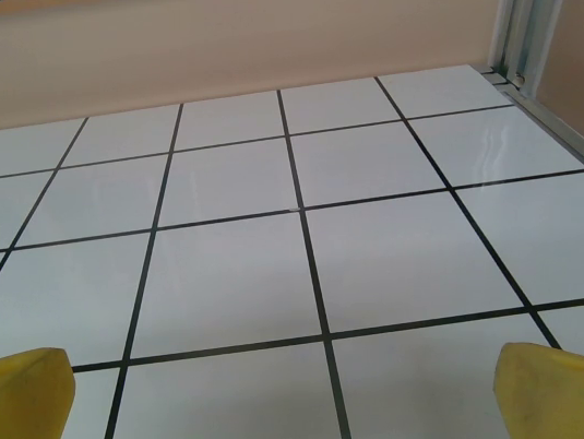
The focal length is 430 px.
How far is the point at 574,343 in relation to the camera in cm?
19.8

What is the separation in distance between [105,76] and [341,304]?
14.81 inches

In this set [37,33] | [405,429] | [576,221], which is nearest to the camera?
[405,429]

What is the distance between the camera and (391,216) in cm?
27.4

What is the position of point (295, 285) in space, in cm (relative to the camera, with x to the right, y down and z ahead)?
(0.2, 3.6, 23.8)

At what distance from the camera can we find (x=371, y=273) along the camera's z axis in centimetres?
24.0

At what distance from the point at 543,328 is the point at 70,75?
0.48 meters

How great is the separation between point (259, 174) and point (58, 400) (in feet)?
0.82

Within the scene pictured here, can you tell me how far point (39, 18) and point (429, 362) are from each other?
461 millimetres

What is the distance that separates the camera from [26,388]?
3.04 inches

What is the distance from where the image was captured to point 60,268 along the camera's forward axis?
26.5 centimetres

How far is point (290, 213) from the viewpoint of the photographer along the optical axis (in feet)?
0.94

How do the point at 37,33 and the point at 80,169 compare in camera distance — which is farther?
the point at 37,33

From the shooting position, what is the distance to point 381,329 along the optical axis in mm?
212

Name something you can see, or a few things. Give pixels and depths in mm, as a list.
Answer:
- back wall (253, 30): 439 mm

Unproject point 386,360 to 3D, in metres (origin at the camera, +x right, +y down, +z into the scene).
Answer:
(0.043, 0.064, 0.199)

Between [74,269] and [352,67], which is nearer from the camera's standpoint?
[74,269]

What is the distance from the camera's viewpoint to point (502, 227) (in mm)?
258
